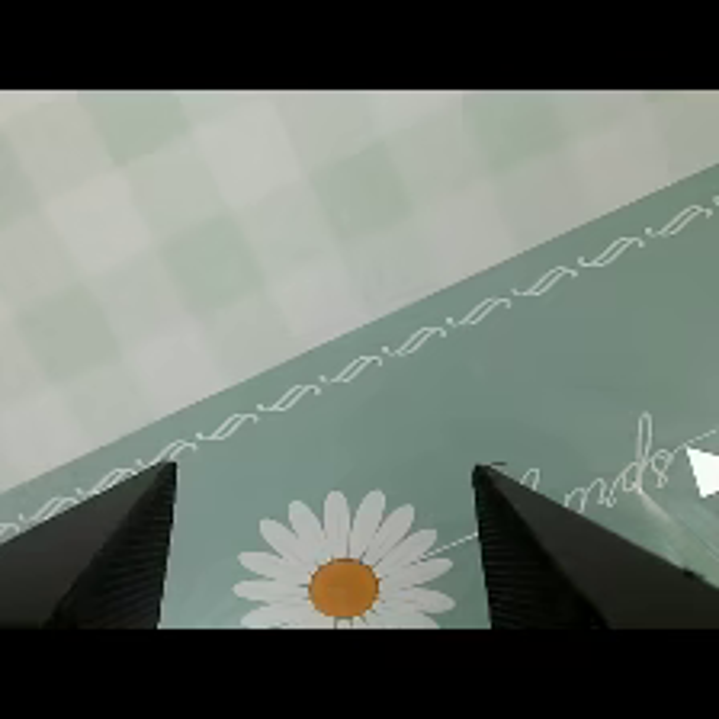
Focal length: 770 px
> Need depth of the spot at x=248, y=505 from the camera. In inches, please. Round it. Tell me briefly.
Measured from the camera, the spot at x=248, y=505 is 16 inches away.
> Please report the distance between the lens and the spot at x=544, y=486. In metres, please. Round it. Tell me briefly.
The depth of the spot at x=544, y=486 is 0.42 metres.
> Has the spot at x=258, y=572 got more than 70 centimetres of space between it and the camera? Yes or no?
No
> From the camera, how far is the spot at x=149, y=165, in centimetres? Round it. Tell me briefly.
Seen from the camera, the spot at x=149, y=165 lies at a depth of 36 centimetres.
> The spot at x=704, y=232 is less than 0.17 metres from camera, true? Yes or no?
No
